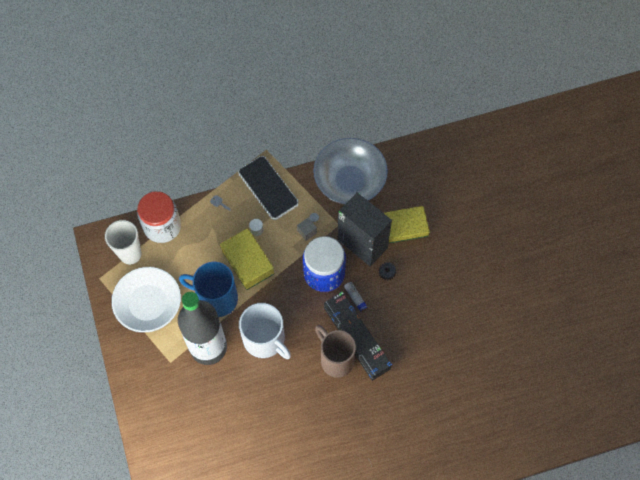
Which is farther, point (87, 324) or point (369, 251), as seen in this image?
point (87, 324)

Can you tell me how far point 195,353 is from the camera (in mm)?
1987

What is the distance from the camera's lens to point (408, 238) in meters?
2.147

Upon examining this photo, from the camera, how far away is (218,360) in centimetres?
204.9

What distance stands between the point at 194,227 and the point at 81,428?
3.187 ft

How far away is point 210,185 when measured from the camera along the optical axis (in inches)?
123.57

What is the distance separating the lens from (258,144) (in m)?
3.192

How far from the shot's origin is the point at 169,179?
3.147 m

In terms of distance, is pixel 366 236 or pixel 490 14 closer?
pixel 366 236

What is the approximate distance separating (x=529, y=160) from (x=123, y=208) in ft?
4.546

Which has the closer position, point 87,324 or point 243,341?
point 243,341

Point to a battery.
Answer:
(355,297)

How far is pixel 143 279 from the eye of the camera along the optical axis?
2115 mm

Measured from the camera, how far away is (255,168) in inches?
87.12

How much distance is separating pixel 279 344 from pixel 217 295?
0.201 m

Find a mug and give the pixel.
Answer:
[336, 351]

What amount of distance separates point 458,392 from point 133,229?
73.7 cm

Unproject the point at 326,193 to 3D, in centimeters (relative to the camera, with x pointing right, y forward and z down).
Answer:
(1.4, 217.0, -10.0)

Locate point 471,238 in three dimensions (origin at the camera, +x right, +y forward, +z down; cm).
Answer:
(32.3, 215.8, -0.3)
